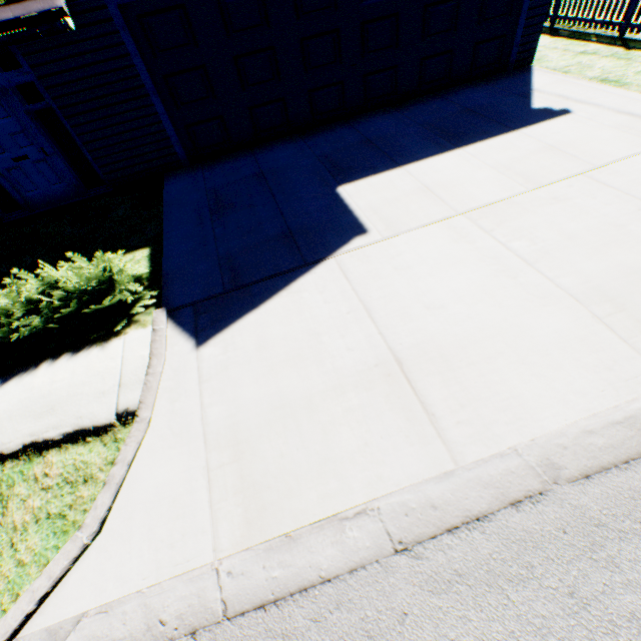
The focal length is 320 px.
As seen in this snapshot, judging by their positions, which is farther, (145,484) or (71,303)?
(71,303)

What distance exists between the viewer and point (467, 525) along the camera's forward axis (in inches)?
97.1

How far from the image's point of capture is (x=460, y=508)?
254 centimetres

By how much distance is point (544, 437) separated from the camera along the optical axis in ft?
9.10

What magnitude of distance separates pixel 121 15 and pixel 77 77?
1.41 m

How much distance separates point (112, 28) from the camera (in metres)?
5.84

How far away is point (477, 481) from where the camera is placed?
2.64m

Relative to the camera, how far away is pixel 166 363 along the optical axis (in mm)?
3906

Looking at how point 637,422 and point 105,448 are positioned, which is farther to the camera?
point 105,448

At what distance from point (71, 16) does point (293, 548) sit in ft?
28.8

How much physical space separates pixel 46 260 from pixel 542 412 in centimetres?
802

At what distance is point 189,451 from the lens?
3166 millimetres

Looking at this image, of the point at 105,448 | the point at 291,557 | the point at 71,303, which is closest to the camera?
the point at 291,557

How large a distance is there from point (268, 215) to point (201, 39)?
156 inches

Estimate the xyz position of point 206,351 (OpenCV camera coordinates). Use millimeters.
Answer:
(-1393, 374, 3928)

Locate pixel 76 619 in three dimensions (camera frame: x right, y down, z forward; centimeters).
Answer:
(-188, 230, 247)

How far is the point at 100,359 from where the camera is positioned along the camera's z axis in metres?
4.07

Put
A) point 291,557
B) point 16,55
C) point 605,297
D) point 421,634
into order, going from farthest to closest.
point 16,55, point 605,297, point 291,557, point 421,634

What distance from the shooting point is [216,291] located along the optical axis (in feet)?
15.4

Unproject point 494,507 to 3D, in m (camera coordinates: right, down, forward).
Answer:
(1.36, 1.46, 2.51)

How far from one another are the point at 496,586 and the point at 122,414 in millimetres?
3698

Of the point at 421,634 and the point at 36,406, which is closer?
the point at 421,634

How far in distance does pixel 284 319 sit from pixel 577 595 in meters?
3.44
